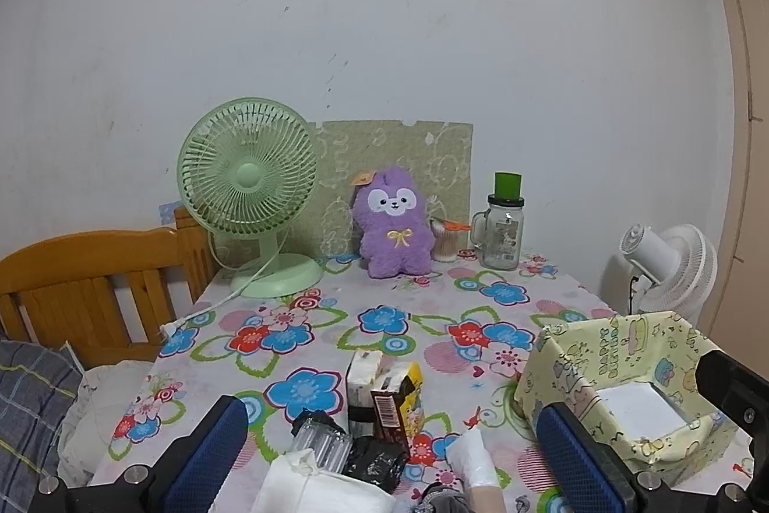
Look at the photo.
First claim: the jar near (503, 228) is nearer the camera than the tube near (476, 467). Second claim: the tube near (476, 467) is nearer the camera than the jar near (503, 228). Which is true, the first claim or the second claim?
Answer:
the second claim
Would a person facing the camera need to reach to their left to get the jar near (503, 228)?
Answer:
yes
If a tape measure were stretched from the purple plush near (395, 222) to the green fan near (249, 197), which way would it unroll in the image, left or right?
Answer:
left
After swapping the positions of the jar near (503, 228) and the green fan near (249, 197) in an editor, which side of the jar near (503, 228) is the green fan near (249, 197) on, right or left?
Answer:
right
